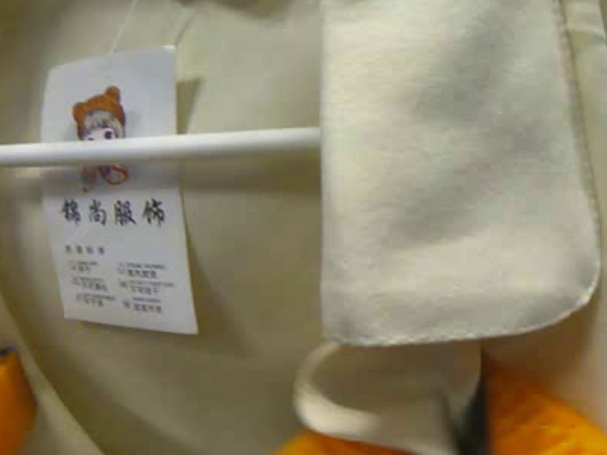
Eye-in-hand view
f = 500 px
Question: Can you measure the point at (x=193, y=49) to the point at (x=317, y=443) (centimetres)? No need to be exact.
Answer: 14

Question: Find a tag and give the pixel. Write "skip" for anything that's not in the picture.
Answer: (x=119, y=194)

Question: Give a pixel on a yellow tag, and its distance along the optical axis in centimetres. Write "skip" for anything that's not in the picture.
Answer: skip

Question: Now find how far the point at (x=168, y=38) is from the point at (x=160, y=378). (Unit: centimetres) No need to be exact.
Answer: 13

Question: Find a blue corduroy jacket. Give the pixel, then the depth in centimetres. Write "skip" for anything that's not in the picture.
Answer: skip

